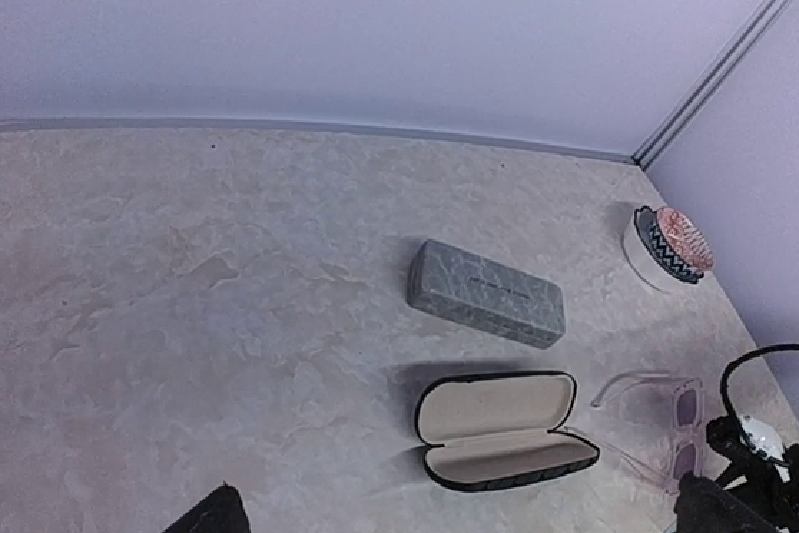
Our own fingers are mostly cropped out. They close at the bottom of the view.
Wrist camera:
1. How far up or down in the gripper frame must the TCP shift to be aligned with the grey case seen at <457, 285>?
Down by 13.7 cm.
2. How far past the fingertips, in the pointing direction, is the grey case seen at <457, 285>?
About 35.4 cm.
